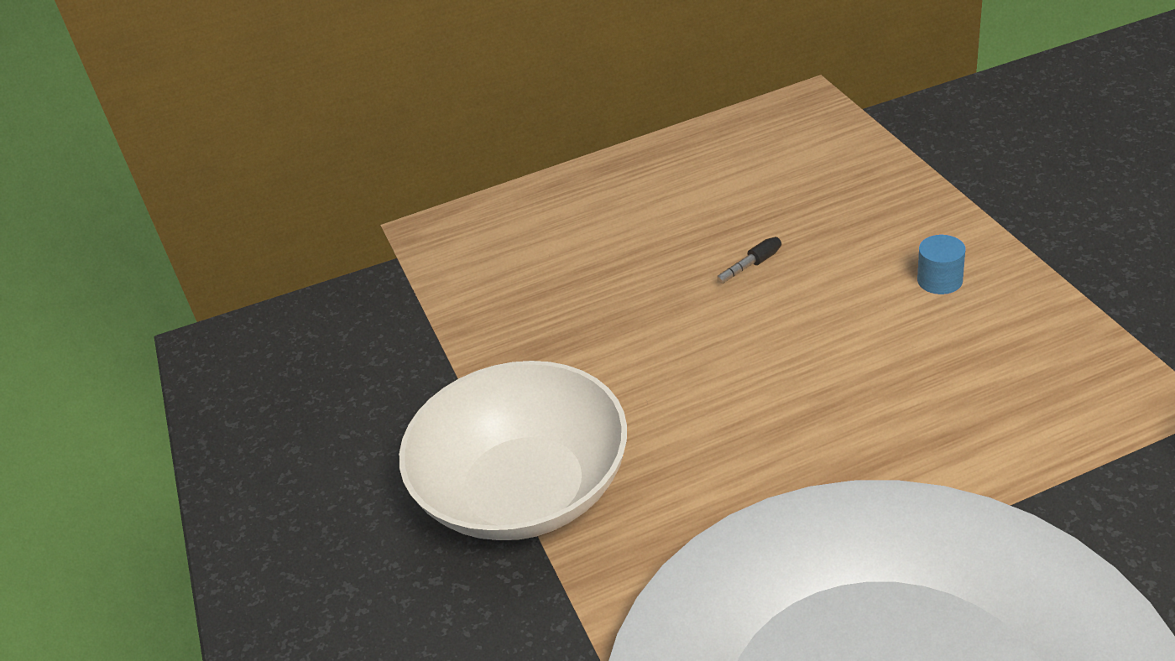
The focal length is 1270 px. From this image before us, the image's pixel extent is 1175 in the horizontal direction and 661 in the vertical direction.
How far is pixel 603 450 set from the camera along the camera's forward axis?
691 mm

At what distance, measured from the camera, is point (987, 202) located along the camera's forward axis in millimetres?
832

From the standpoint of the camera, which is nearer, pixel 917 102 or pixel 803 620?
pixel 803 620

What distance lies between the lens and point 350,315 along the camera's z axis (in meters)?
0.83

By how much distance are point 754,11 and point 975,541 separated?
0.73 metres

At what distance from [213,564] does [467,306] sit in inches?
9.15

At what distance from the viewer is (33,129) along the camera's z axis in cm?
243.2

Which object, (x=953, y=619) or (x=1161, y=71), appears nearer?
(x=953, y=619)

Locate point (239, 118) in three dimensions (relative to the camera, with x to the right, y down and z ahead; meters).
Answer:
(-0.302, -0.184, 1.101)

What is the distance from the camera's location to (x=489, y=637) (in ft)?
2.06

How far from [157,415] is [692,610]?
1.33 metres

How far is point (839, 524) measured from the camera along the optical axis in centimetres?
63.5

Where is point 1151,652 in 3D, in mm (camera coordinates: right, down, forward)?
(247, 141, 558)

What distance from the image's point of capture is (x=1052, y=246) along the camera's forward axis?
79.1cm

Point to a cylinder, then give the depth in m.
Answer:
(941, 264), 0.756 m

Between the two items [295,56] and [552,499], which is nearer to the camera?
[552,499]

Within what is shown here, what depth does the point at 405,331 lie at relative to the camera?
0.81 meters

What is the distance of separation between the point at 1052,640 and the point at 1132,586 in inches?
1.79
